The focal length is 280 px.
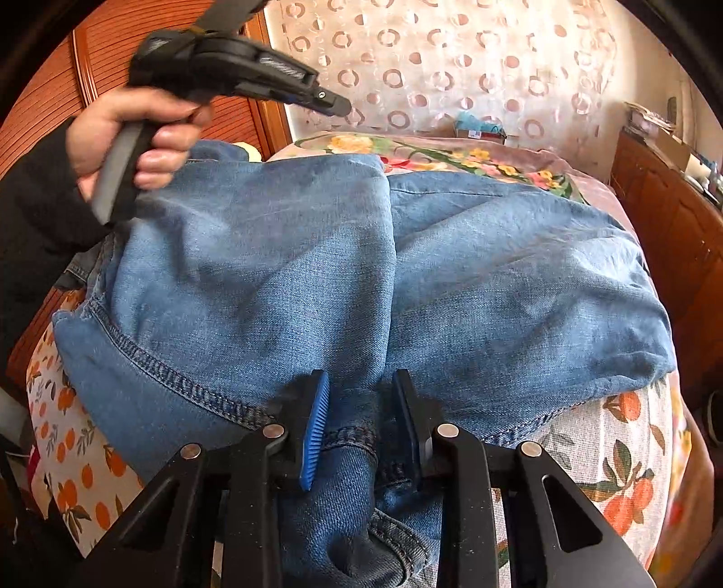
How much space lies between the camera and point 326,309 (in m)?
0.142

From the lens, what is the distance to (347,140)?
1.089 meters

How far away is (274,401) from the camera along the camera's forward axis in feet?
0.400

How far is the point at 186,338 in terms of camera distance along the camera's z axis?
5.59 inches

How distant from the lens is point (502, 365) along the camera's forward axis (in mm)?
119

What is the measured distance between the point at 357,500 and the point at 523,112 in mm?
1982

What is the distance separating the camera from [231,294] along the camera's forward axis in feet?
0.507

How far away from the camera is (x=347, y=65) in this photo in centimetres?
141.4

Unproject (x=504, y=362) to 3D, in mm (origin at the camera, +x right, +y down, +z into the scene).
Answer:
(67, 25, 119)

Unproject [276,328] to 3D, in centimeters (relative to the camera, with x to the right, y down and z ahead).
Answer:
(-3.9, 0.9, 13.4)

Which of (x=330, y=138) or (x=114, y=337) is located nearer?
(x=114, y=337)

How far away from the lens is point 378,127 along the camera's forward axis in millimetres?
1720

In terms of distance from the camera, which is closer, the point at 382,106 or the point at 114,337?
the point at 114,337

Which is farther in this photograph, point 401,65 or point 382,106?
point 382,106

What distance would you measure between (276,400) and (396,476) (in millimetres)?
62

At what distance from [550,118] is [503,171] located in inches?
38.26

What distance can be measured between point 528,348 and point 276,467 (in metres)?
0.117

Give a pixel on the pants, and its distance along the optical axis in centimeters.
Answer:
(279, 271), 14.9 centimeters
